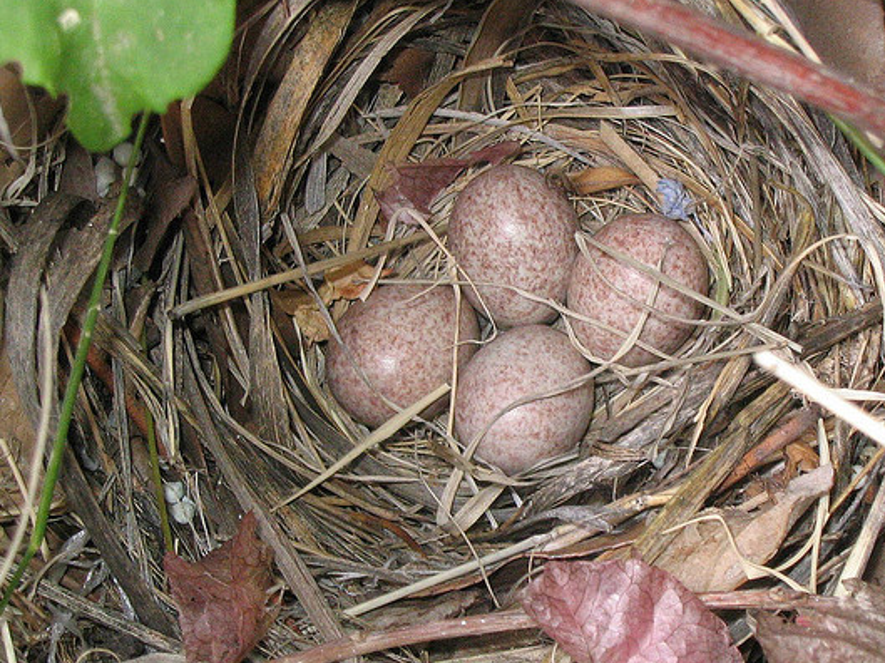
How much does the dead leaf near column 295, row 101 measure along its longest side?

3.3 centimeters.

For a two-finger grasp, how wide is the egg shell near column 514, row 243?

1.9 centimeters.

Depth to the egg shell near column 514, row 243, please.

20.9 centimeters.

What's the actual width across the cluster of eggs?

6.0 centimeters.

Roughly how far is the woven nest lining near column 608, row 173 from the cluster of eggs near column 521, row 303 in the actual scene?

2.7 centimeters.

